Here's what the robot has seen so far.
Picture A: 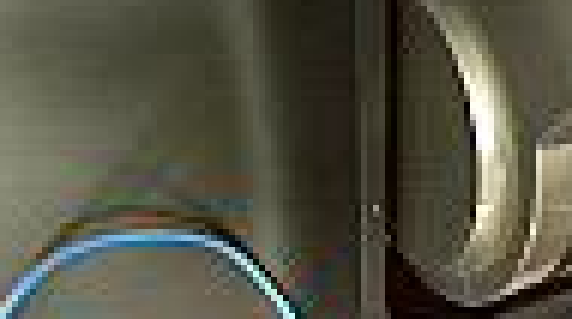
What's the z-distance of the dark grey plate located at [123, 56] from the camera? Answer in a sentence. The camera depth at the dark grey plate located at [123, 56] is 182 mm.
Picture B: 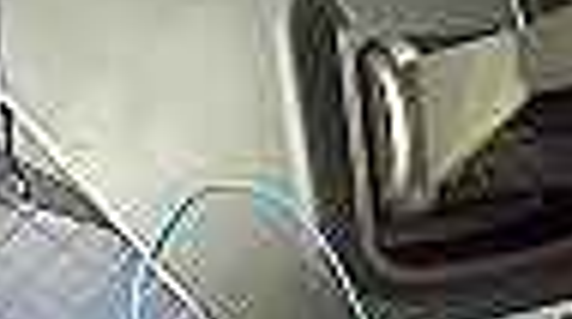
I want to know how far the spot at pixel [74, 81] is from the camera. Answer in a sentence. Judging by eye, the spot at pixel [74, 81] is 372 mm from the camera.
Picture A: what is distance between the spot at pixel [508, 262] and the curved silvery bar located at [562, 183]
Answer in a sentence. Taking depth into account, the spot at pixel [508, 262] and the curved silvery bar located at [562, 183] are 29 mm apart.
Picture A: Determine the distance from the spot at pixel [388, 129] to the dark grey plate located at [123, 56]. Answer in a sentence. The actual distance between the spot at pixel [388, 129] and the dark grey plate located at [123, 56] is close to 89 mm.
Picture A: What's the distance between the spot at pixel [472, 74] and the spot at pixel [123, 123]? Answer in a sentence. Measured point to point, the spot at pixel [472, 74] and the spot at pixel [123, 123] are 114 mm apart.
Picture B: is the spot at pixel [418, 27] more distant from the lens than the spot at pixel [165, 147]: Yes
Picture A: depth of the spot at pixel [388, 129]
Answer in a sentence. Measured from the camera, the spot at pixel [388, 129] is 185 mm away.
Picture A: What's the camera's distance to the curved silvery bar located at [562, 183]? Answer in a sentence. The distance between the lens and the curved silvery bar located at [562, 183] is 136 mm.
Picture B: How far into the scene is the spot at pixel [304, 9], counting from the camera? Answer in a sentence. The spot at pixel [304, 9] appears at a camera distance of 395 mm.
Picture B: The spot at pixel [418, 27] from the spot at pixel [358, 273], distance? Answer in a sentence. The distance of the spot at pixel [418, 27] from the spot at pixel [358, 273] is about 212 mm.
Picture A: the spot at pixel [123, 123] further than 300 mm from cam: No
